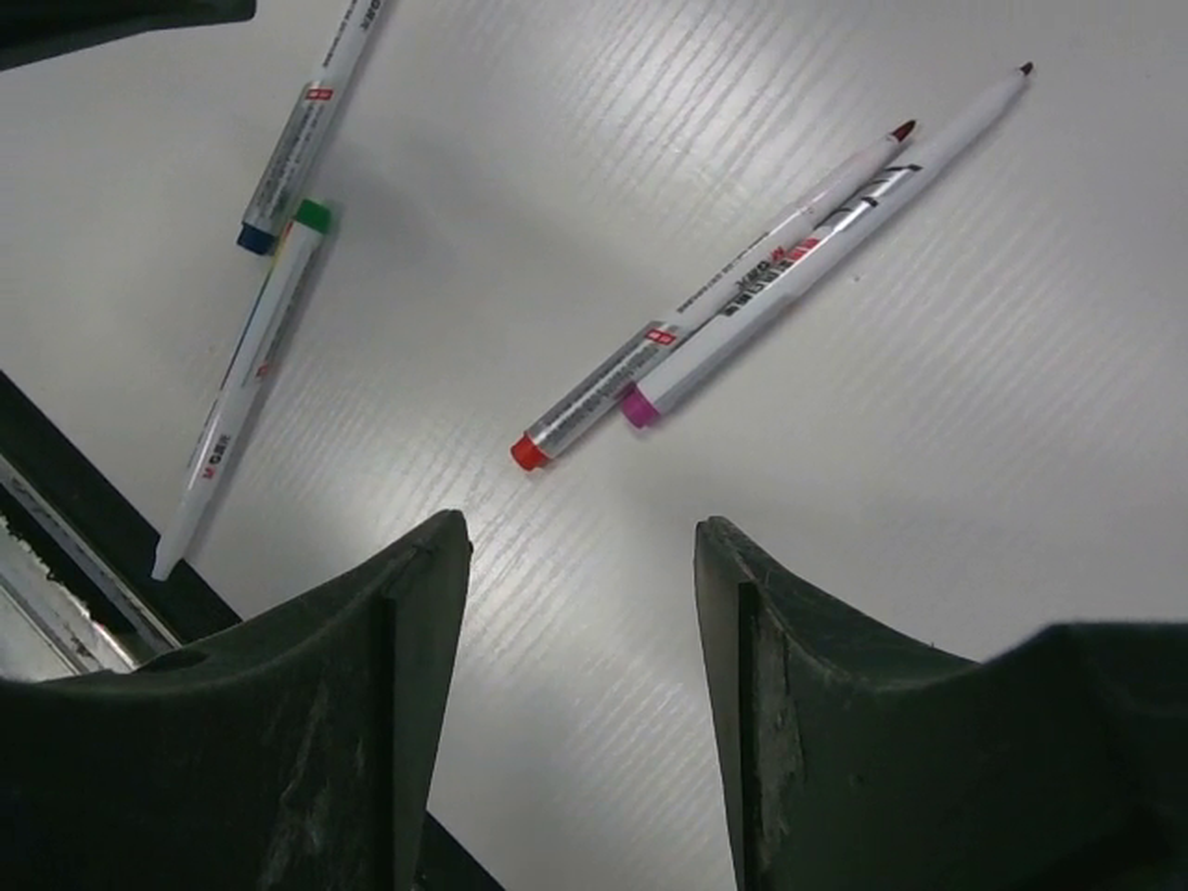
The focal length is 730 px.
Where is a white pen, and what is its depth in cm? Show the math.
Location: (262, 335)
Endpoints: (160, 580), (316, 205)
Apparent span = √((316 - 160)² + (580 - 205)²) = 406 px
Real span ≈ 12.7 cm
Depth = focal length · real span / apparent span = 730 · 12.7 / 406 = 22.8 cm
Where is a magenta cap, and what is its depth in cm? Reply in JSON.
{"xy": [641, 413], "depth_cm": 19.3}
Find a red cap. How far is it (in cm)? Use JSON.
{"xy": [526, 453], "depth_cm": 19.9}
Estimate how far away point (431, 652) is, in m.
0.124
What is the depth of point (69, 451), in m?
0.248
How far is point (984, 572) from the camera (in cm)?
17.9
